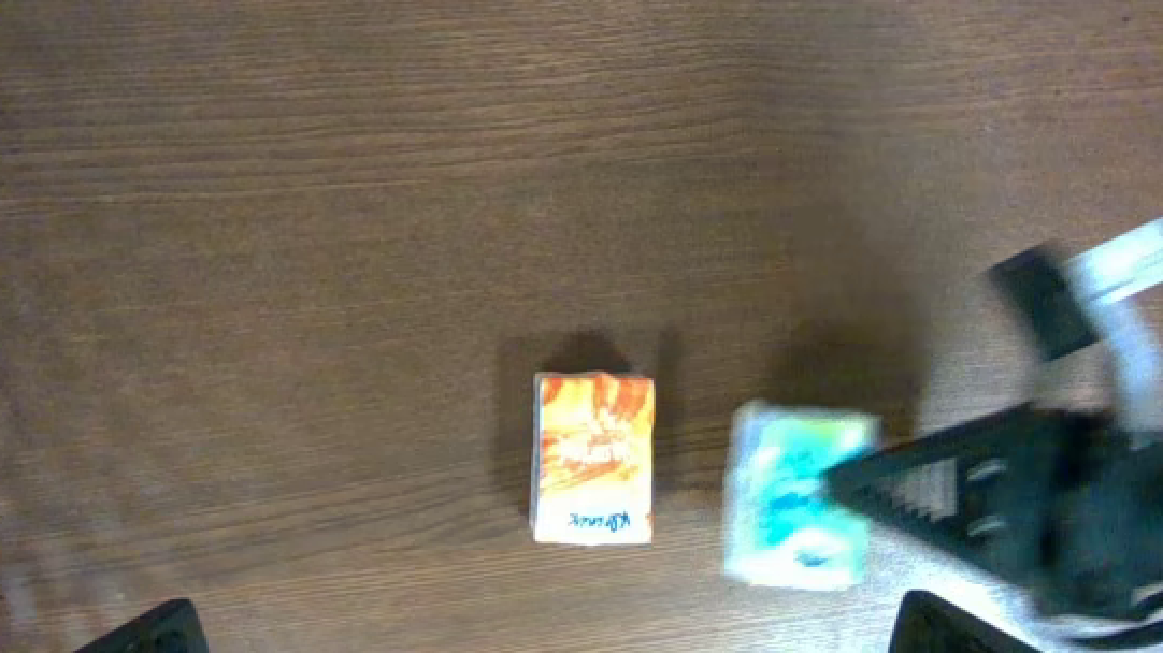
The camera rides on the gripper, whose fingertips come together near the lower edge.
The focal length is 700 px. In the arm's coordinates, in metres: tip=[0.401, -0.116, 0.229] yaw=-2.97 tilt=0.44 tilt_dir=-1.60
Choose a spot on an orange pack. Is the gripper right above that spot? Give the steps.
Orange pack: at (592, 407)
Spot straight below the gripper: (504, 445)
Gap right in the picture ~ 0.038 m
Gap up in the picture ~ 0.021 m
Picture right, in the arm's axes = (cos(yaw), sin(yaw)) = (cos(-2.97), sin(-2.97)) = (-0.985, -0.171)
Picture up, in the arm's axes = (-sin(yaw), cos(yaw)) = (0.171, -0.985)
Move = gap right * picture right + gap up * picture up = 0.038 * (-0.985, -0.171) + 0.021 * (0.171, -0.985) = (-0.034, -0.027) m
New position = tip + move = (0.401, -0.116) + (-0.034, -0.027) = (0.367, -0.143) m
Length of the move = sqrt((-0.034)**2 + (-0.027)**2) = 0.043 m
Lined up (within 0.02 m)? 0.043 >= 0.02, so no
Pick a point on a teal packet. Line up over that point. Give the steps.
Teal packet: at (794, 535)
Spot straight below the gripper: (504, 445)
Gap right in the picture ~ 0.128 m
Gap up in the picture ~ -0.035 m
Picture right, in the arm's axes = (cos(yaw), sin(yaw)) = (cos(-2.97), sin(-2.97)) = (-0.985, -0.171)
Picture up, in the arm's axes = (-sin(yaw), cos(yaw)) = (0.171, -0.985)
Move = gap right * picture right + gap up * picture up = 0.128 * (-0.985, -0.171) + (-0.035) * (0.171, -0.985) = (-0.132, 0.013) m
New position = tip + move = (0.401, -0.116) + (-0.132, 0.013) = (0.269, -0.103) m
Length of the move = sqrt((-0.132)**2 + 0.013**2) = 0.133 m
Lined up before the move (within 0.02 m)? 0.133 >= 0.02, so no
